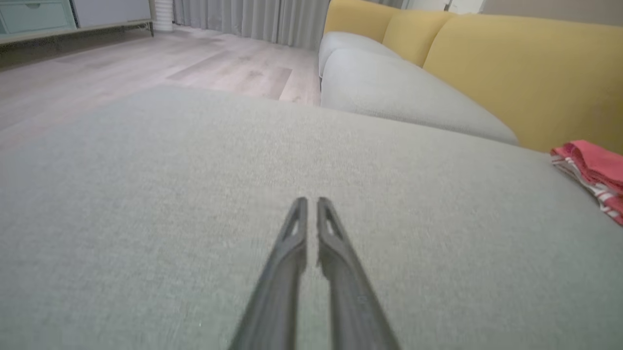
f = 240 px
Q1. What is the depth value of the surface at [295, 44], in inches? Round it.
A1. 131 in

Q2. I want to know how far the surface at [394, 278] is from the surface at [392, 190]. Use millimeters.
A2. 104 mm

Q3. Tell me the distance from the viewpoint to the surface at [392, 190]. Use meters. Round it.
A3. 0.26 m

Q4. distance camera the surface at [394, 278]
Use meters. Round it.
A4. 0.19 m

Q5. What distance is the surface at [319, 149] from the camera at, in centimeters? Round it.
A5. 30 cm

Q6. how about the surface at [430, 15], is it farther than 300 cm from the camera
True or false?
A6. false

